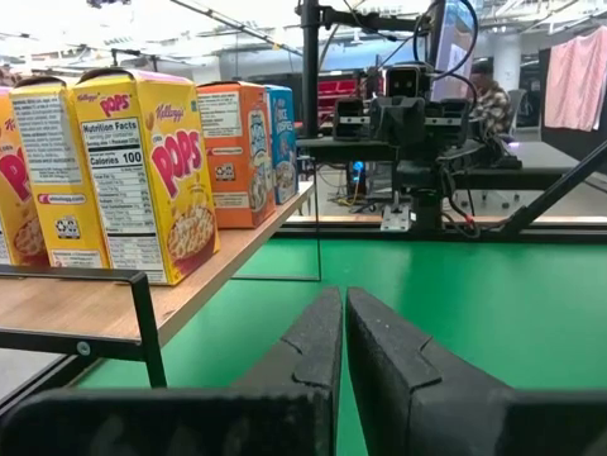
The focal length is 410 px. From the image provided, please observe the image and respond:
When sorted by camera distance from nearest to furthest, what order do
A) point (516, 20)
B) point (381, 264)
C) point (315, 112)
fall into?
point (381, 264) < point (315, 112) < point (516, 20)

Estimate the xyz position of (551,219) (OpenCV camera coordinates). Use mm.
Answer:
(471, -15, 768)

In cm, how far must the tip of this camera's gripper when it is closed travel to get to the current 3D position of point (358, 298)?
1.4

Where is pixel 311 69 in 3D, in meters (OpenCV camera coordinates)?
(0.024, -0.473, 1.225)

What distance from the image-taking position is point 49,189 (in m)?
0.25

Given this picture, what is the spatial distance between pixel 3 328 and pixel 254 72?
5258mm

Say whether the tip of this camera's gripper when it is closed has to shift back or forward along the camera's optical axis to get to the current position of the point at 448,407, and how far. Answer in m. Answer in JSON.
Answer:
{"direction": "back", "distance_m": 0.063}

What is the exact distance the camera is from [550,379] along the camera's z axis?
0.37m

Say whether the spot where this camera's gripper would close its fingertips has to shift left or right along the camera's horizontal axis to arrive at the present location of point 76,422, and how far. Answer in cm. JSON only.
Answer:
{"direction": "left", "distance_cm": 3.1}

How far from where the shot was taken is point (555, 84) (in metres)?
4.32

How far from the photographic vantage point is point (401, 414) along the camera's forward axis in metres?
0.06

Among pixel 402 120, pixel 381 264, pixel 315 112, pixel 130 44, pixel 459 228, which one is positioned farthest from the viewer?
pixel 130 44

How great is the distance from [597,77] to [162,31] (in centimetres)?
468.2

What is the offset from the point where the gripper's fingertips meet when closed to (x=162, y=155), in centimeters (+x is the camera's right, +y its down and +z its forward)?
(-9.3, -6.3, 13.1)

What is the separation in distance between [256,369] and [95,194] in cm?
21.2

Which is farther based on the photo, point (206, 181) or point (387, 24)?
point (387, 24)

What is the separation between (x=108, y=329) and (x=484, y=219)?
76.1cm

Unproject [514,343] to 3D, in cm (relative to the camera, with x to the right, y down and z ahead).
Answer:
(22.0, 12.1, 42.2)

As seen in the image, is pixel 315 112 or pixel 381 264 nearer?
pixel 381 264

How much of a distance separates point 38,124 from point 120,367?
0.908 ft

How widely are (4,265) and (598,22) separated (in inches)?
213.22

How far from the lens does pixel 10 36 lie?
14.730 feet

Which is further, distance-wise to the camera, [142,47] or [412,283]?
[142,47]

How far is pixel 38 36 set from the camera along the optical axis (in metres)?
4.51

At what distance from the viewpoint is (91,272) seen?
250 mm

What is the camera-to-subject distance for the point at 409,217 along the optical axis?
0.82m

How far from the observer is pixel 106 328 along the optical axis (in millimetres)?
205
